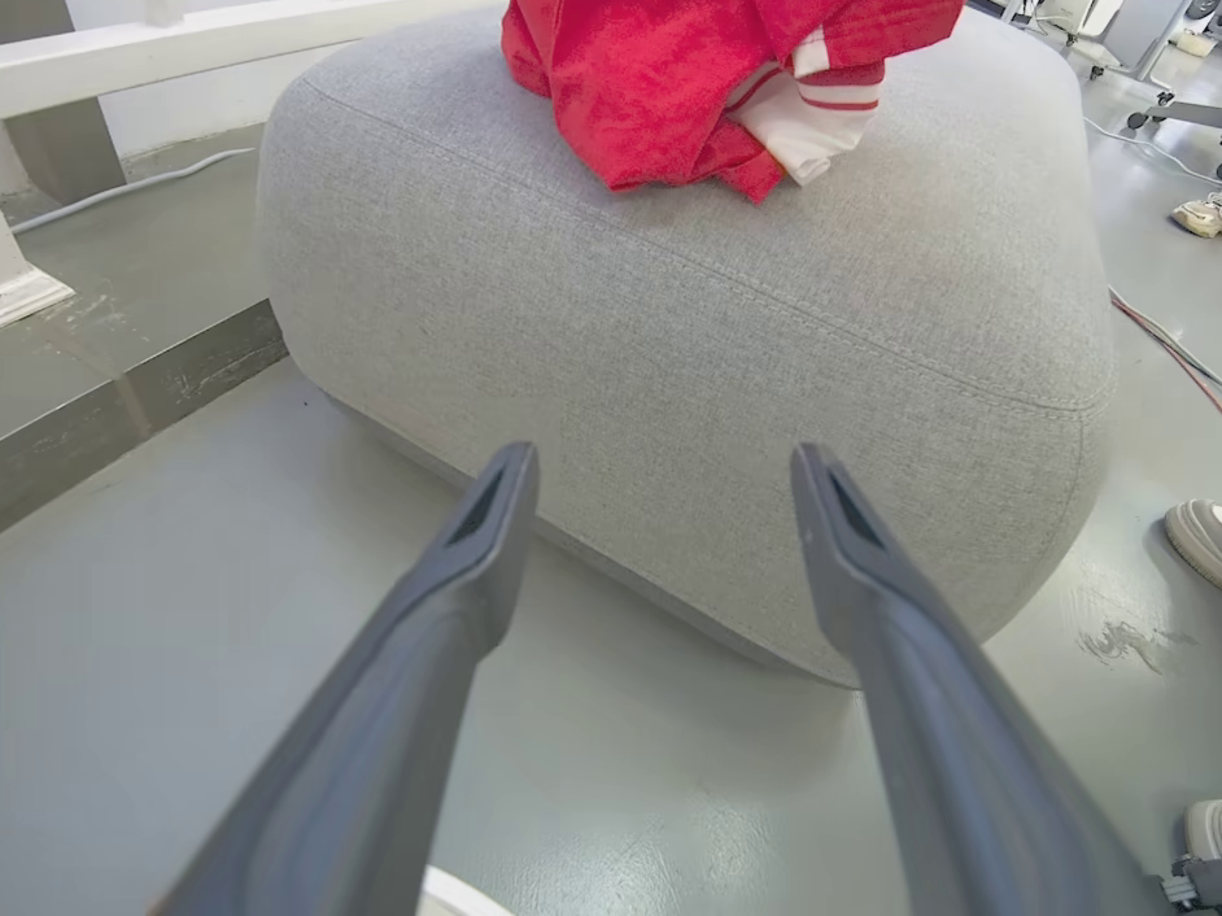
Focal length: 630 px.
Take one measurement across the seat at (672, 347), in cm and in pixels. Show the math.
True size ≈ 53.2 cm
Opposite edges: (287, 345), (1115, 350)
Apparent size = √((1115 - 287)² + (350 - 345)²) = 828 px
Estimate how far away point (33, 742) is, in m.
0.370
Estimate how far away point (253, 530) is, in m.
0.507
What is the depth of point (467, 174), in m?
0.348
